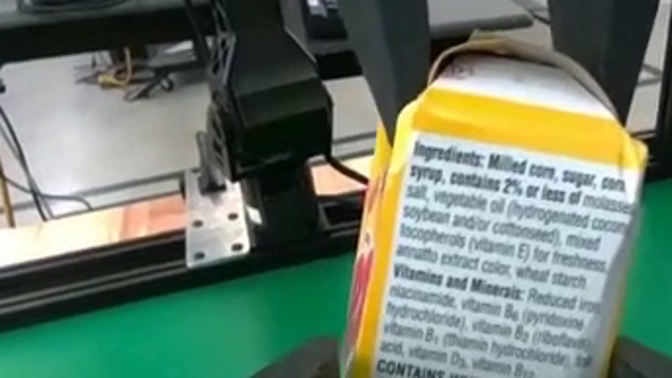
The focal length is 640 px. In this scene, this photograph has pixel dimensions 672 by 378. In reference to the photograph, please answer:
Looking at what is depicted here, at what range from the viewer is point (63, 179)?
2.879 m

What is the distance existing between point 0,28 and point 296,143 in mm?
568

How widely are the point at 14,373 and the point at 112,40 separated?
0.528 meters

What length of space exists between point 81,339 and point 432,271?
17.46 inches

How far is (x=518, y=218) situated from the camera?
89 millimetres

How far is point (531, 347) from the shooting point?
0.090 m

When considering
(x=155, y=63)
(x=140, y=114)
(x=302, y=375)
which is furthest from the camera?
(x=155, y=63)

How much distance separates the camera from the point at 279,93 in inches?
17.91

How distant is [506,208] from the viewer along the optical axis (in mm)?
89

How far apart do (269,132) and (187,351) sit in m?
0.163

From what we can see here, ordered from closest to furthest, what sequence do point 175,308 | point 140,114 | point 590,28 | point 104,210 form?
point 590,28 < point 175,308 < point 104,210 < point 140,114

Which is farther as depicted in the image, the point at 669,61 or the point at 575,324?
the point at 669,61

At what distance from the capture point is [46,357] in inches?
18.36

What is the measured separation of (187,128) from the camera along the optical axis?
3250 mm

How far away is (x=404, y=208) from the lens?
92 millimetres

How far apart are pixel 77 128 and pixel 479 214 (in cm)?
359.9

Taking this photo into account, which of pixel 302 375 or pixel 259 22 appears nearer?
pixel 302 375

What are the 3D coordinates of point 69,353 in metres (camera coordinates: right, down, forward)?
(-0.187, 0.117, 0.465)

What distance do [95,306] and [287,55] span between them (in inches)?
9.56

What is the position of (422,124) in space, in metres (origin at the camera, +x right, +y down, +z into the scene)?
(0.012, -0.009, 0.091)

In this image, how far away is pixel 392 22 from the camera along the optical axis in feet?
0.333

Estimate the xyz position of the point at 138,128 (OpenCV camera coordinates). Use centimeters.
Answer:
(-96.5, -29.2, 332.7)

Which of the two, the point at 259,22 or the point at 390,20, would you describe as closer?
the point at 390,20
